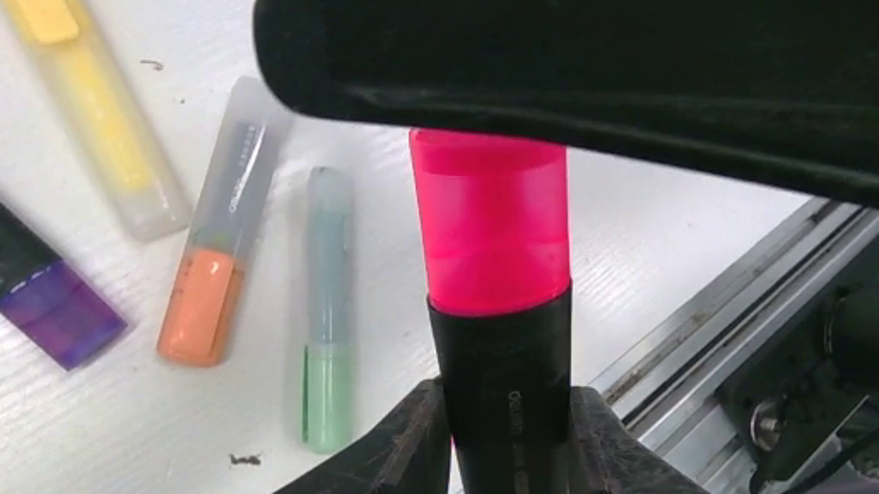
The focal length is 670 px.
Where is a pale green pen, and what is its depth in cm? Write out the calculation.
Position in the image: (327, 322)
Endpoints: (308, 311), (353, 311)
Size in pixels = 353 − 308 = 45 px
True size ≈ 1.8 cm
Depth = focal length × true size / size in pixels = 670 × 1.8 / 45 = 26.8 cm
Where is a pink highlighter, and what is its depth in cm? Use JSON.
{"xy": [508, 416], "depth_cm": 13.6}
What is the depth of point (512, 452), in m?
0.142
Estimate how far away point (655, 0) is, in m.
0.067
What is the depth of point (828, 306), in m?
0.394
